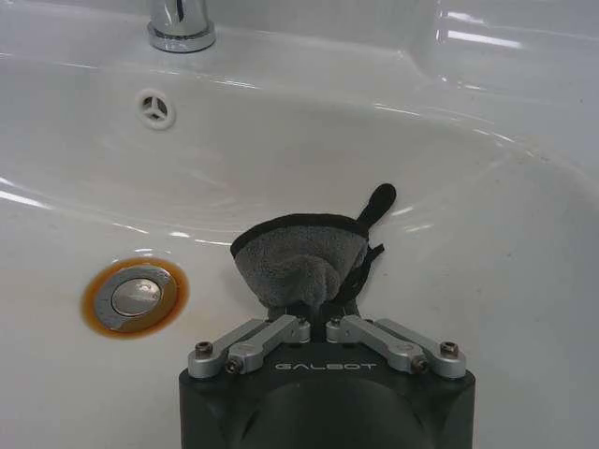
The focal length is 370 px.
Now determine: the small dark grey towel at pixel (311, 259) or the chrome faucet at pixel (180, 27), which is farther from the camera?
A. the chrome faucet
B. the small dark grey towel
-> A
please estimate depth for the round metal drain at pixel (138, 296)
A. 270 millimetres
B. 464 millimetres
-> A
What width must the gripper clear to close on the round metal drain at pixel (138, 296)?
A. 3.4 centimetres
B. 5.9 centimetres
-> B
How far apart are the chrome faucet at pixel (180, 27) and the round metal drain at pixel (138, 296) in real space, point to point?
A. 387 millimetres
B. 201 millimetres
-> B
